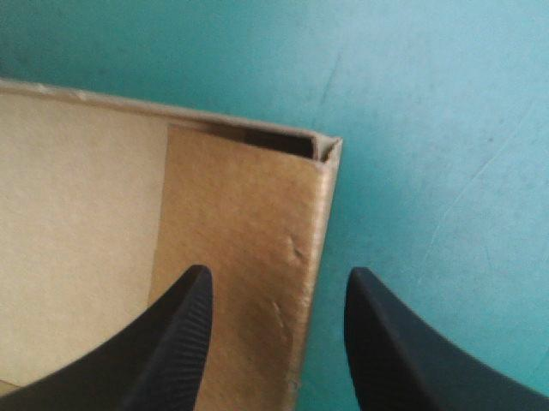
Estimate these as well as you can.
Operator: the box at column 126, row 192 less than 90 mm from the end effector fingertips
Robot: no
